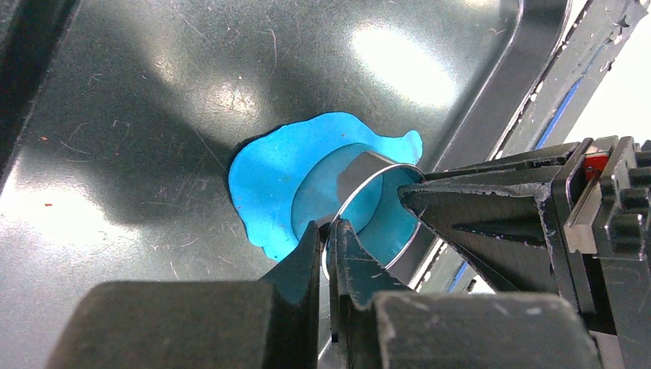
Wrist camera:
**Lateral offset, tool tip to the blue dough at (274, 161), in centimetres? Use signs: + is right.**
-2.6

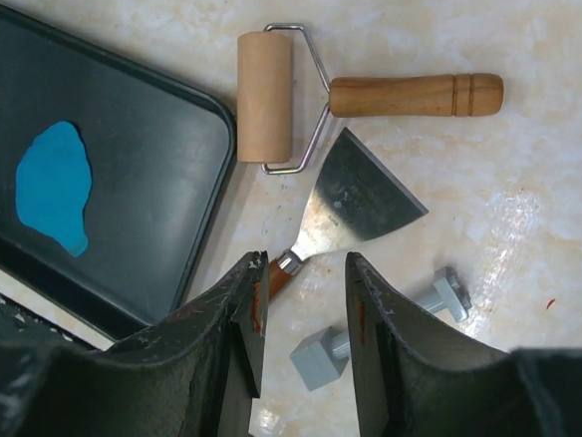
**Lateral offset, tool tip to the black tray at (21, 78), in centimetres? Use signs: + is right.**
-29.0

